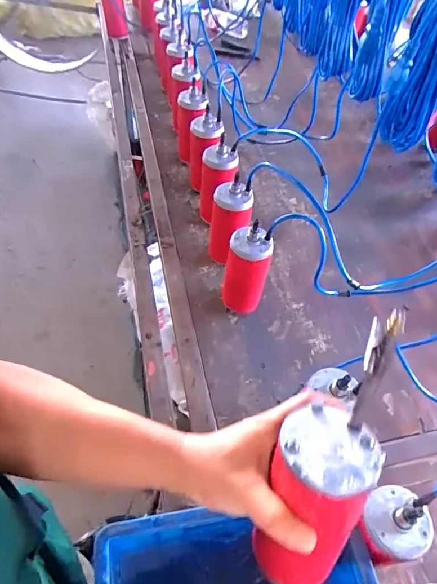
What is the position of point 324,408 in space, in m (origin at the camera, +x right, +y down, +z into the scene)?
(0.087, 0.096, 0.340)

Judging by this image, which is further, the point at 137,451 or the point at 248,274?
the point at 248,274

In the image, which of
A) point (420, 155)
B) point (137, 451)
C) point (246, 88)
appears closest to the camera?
point (137, 451)

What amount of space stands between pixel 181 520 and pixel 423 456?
430 millimetres

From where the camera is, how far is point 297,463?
0.966 feet

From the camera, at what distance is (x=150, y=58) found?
1.430 metres

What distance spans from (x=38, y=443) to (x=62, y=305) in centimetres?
159.2

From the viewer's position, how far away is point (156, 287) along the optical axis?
1.400 metres

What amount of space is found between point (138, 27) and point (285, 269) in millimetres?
1184

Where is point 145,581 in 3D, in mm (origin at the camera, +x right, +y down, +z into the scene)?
(-96, 379, 542)

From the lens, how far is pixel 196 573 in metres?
0.532

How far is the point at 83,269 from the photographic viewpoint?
6.070 ft

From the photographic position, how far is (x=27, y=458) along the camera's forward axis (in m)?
0.367

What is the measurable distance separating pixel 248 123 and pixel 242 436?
977 mm

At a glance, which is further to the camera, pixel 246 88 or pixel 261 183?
pixel 246 88

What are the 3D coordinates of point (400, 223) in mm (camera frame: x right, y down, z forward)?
(432, -163, 977)

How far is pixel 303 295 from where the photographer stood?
86.6 centimetres

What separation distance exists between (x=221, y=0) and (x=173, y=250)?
1.314 m

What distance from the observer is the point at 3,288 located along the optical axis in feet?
6.177

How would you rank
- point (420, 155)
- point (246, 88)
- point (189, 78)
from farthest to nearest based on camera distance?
point (246, 88) > point (420, 155) > point (189, 78)

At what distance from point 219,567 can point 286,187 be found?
0.824 metres

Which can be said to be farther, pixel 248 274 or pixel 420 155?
pixel 420 155

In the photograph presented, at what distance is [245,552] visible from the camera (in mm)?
521
